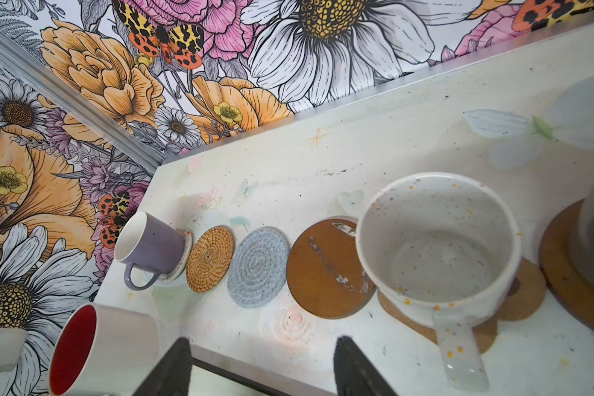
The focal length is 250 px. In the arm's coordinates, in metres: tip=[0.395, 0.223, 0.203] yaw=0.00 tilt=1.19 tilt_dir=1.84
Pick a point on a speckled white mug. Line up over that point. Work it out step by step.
Speckled white mug: pixel (438, 236)
Going straight down, the gripper lands at: (384, 382)
Offset right in the image ~ 0.082 m
Offset up in the image ~ 0.102 m
Image right, in the arm's axes = (cos(yaw), sin(yaw)) = (cos(0.00), sin(0.00)) = (1.000, 0.000)
Image up, in the arm's axes = (-sin(yaw), cos(yaw)) = (0.000, 1.000)
Move = offset right * image right + offset up * image up = 0.082 * (1.000, 0.000) + 0.102 * (0.000, 1.000) = (0.082, 0.102) m
Goal = tip + move = (0.395, 0.223) + (0.082, 0.102) = (0.477, 0.325) m
Length of the move = sqrt(0.082**2 + 0.102**2) = 0.131 m
Lined up before the move (within 0.02 m)? 0.131 >= 0.02, so no
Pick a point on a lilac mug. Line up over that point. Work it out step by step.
Lilac mug: pixel (150, 245)
Going straight down, the gripper lands at: (384, 382)
Offset right in the image ~ -0.299 m
Offset up in the image ~ 0.188 m
Image right, in the arm's axes = (cos(yaw), sin(yaw)) = (cos(0.00), sin(0.00)) = (1.000, 0.000)
Image up, in the arm's axes = (-sin(yaw), cos(yaw)) = (0.000, 1.000)
Move = offset right * image right + offset up * image up = -0.299 * (1.000, 0.000) + 0.188 * (0.000, 1.000) = (-0.299, 0.188) m
Goal = tip + move = (0.395, 0.223) + (-0.299, 0.188) = (0.096, 0.411) m
Length of the move = sqrt((-0.299)**2 + 0.188**2) = 0.353 m
Lined up before the move (within 0.02 m)? 0.353 >= 0.02, so no
